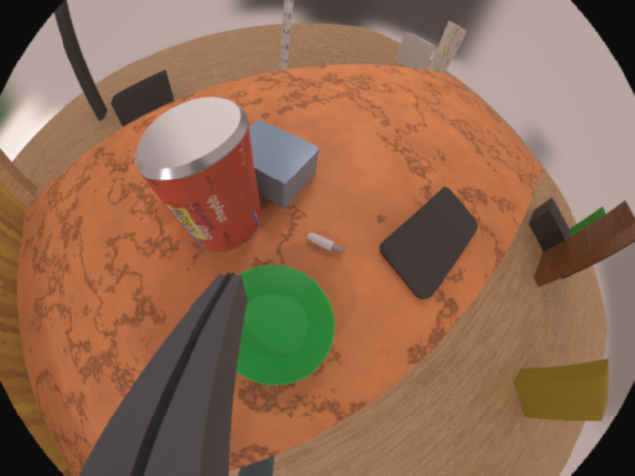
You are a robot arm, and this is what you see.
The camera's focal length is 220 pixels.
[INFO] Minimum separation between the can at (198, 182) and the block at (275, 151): 5 millimeters
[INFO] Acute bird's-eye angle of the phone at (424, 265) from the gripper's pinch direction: 38°
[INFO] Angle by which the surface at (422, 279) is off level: 0°
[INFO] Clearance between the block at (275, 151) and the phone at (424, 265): 98 millimeters
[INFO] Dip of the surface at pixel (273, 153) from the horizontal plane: 0°
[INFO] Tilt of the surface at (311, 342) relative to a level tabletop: 46°
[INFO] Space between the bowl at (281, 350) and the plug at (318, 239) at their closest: 39 millimeters
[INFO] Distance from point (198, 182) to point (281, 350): 132 millimeters
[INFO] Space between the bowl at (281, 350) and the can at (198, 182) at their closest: 29 millimeters
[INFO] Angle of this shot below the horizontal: 65°
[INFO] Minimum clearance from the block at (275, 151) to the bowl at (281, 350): 64 millimeters
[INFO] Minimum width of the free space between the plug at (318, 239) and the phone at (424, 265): 36 millimeters
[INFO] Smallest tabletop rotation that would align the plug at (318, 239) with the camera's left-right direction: 23°
